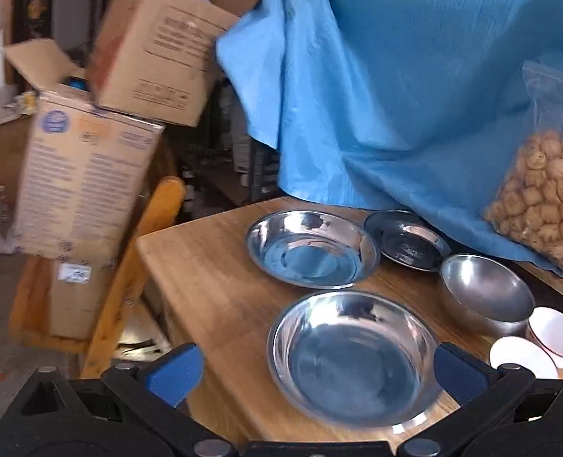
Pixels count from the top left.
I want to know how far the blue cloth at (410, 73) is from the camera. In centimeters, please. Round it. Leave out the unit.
47
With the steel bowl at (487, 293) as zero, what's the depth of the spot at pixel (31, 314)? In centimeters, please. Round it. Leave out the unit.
29
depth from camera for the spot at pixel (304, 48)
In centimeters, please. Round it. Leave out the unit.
48
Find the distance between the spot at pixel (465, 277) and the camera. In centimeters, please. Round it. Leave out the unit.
39
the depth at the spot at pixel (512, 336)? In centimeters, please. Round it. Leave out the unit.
31
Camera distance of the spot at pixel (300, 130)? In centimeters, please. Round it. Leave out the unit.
54
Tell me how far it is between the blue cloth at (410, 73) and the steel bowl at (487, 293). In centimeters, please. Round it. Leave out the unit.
33
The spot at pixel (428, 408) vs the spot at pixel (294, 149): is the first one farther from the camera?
no
